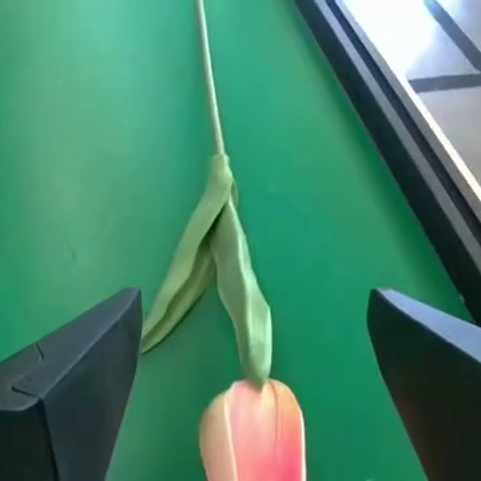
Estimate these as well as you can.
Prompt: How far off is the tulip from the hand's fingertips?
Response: Roughly 4.2 cm.

